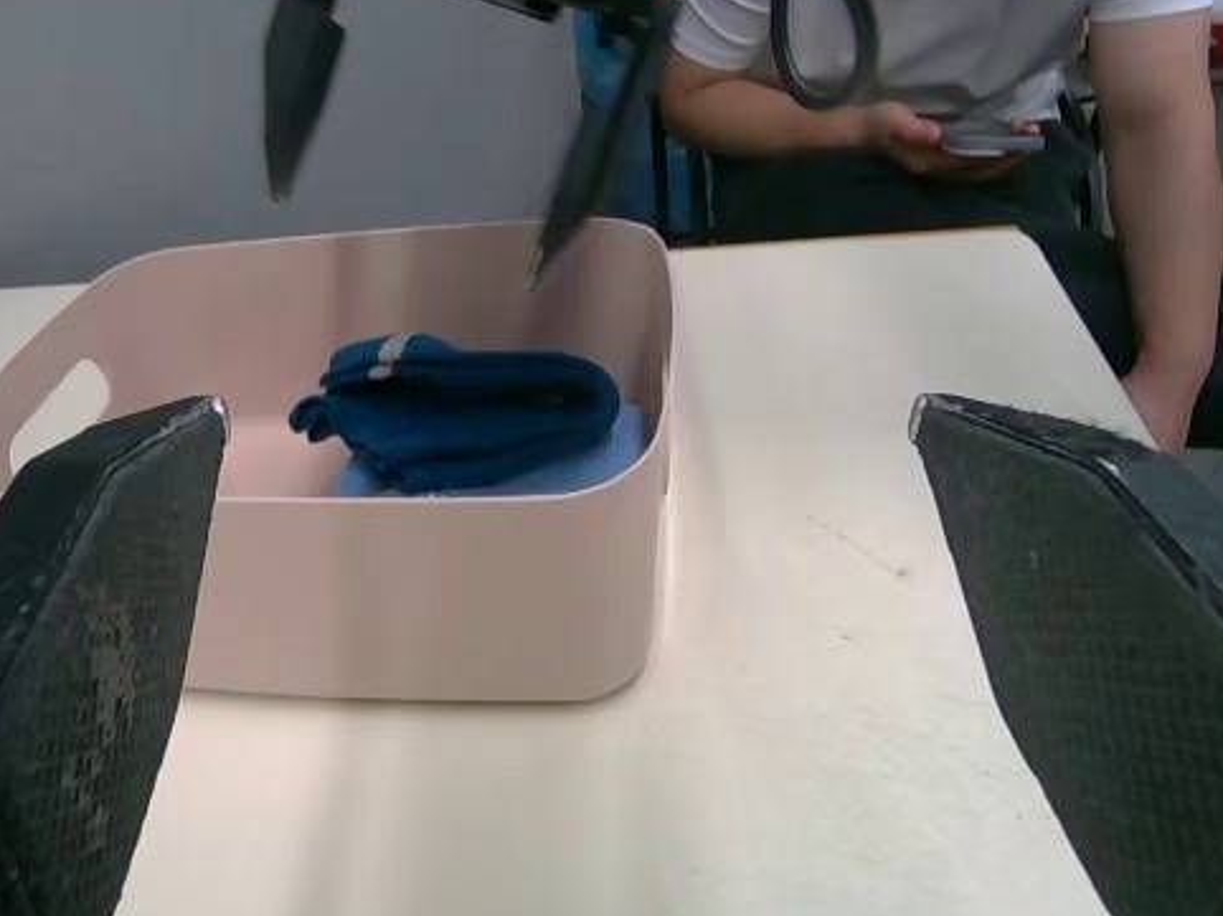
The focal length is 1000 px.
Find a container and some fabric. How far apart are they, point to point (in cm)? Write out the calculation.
Container: pixel (366, 597), depth ~ 29.0 cm
Fabric: pixel (440, 419), depth ~ 35.0 cm
Difference in the image plane ~ 5.0 cm
Depth difference = 35.0 - 29.0 = 6.0 cm
Straight-line distance = sqrt(difference in the image plane**2 + depth difference**2) = sqrt(5.0**2 + 6.0**2) = 7.8 cm
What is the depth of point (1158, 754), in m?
0.067
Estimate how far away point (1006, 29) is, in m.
0.889
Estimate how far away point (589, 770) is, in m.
0.298
